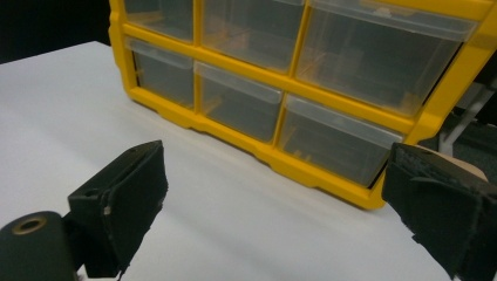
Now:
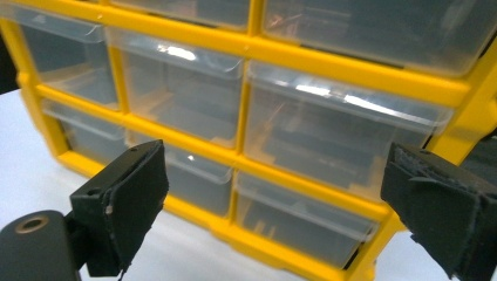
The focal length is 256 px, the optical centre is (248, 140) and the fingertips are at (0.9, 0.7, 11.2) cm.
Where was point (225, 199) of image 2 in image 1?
[272, 124]
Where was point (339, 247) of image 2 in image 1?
[369, 161]
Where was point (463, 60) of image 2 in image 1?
out of view
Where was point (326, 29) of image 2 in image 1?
out of view
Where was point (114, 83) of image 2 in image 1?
[192, 18]
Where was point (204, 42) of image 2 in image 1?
out of view
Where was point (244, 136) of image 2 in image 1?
[298, 60]
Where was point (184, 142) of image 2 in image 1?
[244, 68]
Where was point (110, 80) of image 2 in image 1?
[189, 16]
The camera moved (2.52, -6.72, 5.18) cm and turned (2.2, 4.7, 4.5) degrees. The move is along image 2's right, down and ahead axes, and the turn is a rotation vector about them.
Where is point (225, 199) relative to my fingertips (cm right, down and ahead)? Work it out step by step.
In image 1: (272, 124)
Lens distortion: small
Without the rotation = (272, 124) rotated by (-2.2, -4.7, -4.5) degrees = (250, 133)
Parallax in y = 133 - 199 = -66 px
Pixels from centre = 133 - 140 = -7 px
Depth = (focal length · move down - pixels from centre · move ahead) / parallax = (256 · (-6.72) - (-7) · 5.18) / (-66) = (-1720.32 - (-36.26)) / (-66) = -1684.06 / (-66) = 25.5 cm
Right of the camera ≈ -2.2 cm
Down from the camera ≈ 6.0 cm
From the fingertips = (right, down, depth) - fingertips = (-2.2, 6.0, 25.5) - (0.9, 0.7, 11.2) = (-3.1, 5.3, 14.3) cm
Between the fingers? no
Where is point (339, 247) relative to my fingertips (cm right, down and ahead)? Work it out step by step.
In image 1: (369, 161)
Lens distortion: small
Without the rotation = (369, 161) rotated by (-2.2, -4.7, -4.5) degrees = (346, 162)
Parallax in y = 162 - 247 = -85 px
Pixels from centre = 162 - 140 = 22 px
Depth = (focal length · move down - pixels from centre · move ahead) / parallax = (256 · (-6.72) - 22 · 5.18) / (-85) = (-1720.32 - 113.96) / (-85) = -1834.28 / (-85) = 21.6 cm
Right of the camera = (x - centre x) · depth / focal length = (339 - 248) · 21.6 / 256 = 7.7 cm
Down from the camera = (y - centre y) · depth / focal length = (247 - 140) · 21.6 / 256 = 9.0 cm
From the fingertips = (right, down, depth) - fingertips = (7.7, 9.0, 21.6) - (0.9, 0.7, 11.2) = (6.8, 8.3, 10.4) cm
Between the fingers? no
